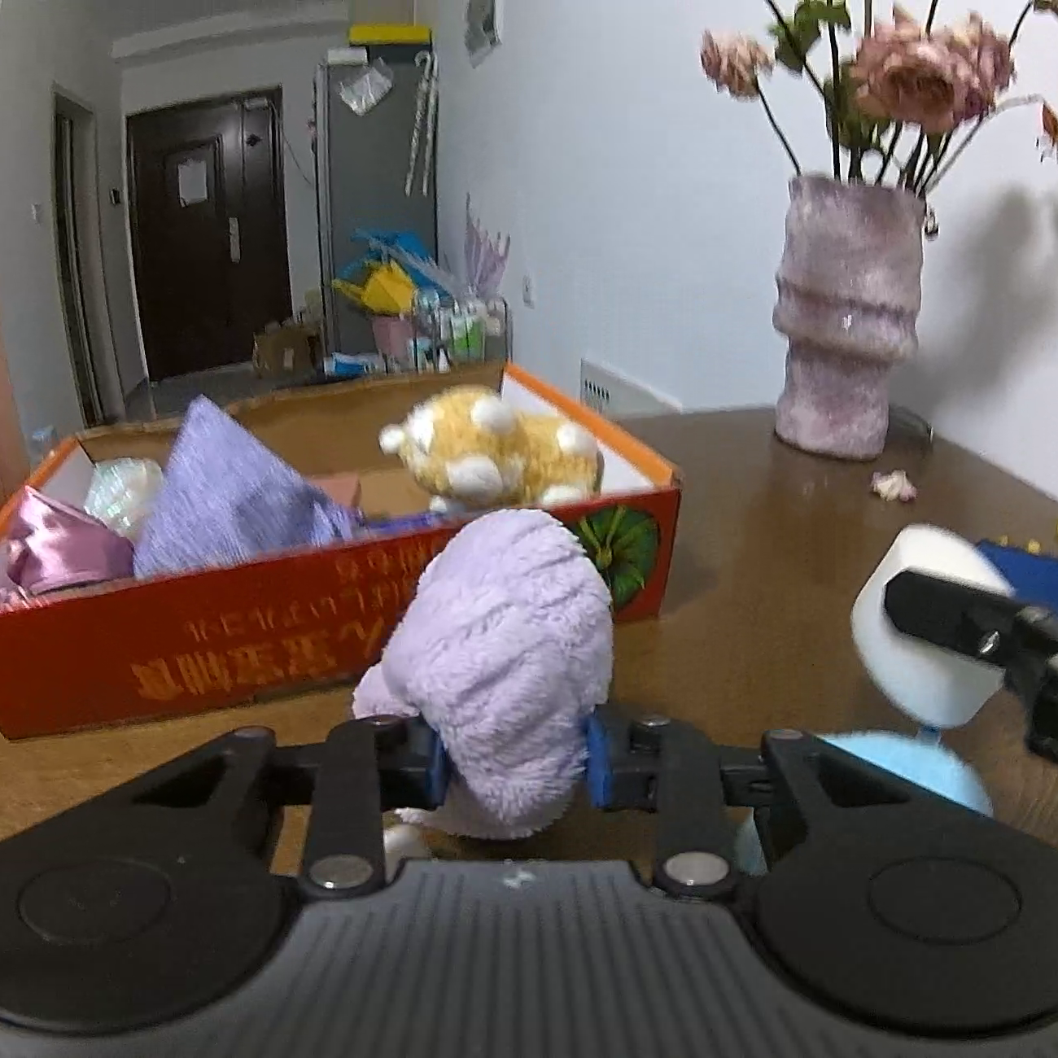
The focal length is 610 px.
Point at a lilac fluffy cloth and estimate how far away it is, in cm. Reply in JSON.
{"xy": [499, 652], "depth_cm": 11.1}
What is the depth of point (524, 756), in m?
0.114
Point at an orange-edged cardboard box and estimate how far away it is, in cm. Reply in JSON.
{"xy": [273, 626], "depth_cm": 21.3}
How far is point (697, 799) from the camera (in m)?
0.076
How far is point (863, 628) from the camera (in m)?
0.165
